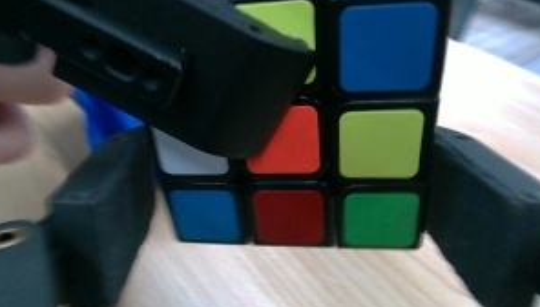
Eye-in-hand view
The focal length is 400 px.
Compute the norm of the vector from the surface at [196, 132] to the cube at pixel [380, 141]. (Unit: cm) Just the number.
3.4

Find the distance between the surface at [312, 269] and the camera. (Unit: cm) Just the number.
20.3

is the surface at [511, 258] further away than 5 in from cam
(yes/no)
No

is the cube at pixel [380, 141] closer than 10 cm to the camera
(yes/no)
Yes

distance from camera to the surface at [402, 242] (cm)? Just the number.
8.6

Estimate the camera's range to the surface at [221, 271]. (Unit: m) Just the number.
0.194

